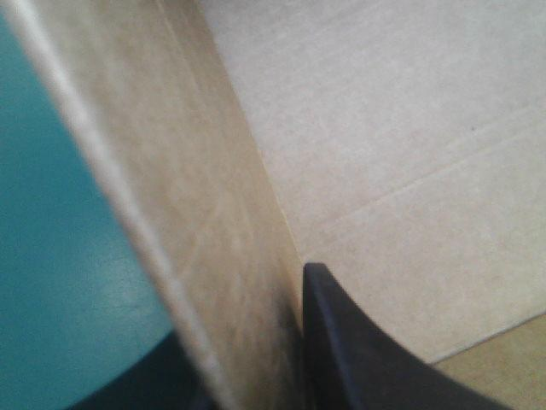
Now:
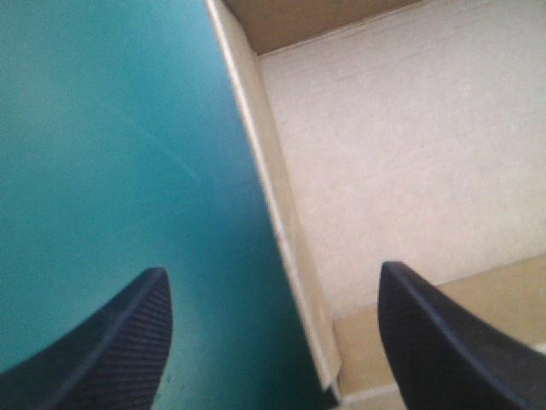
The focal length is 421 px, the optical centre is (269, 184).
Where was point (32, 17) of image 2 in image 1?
out of view
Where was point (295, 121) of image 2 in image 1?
[290, 75]
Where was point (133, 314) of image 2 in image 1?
on the gripper
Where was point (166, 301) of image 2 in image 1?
on the gripper
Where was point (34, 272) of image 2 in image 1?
out of view
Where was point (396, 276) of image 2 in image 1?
on the gripper
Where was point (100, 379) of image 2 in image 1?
on the gripper
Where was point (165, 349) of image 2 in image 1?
on the gripper
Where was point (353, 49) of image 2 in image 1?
out of view
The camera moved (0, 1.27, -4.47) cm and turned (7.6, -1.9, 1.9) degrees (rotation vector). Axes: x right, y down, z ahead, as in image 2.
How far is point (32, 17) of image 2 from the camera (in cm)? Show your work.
Same point in image 1: out of view, so can't triangulate
Estimated depth ≈ 29.7 cm
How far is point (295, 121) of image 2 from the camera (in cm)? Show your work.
Same point in image 1: (290, 75)
Lens distortion: small
Without the rotation = (290, 75) rotated by (-7.6, 1.9, -1.9) degrees = (301, 132)
Disparity in y = 132 − 121 = 11 px
Pixels from centre = 132 − 184 = -52 px
Depth = (focal length × move down − pixels from centre × move ahead) ÷ disparity = (421 × 1.27 − (-52) × (-4.47)) ÷ 11 = (534.67 − 232.44) ÷ 11 = 302.23 ÷ 11 = 27.5 cm
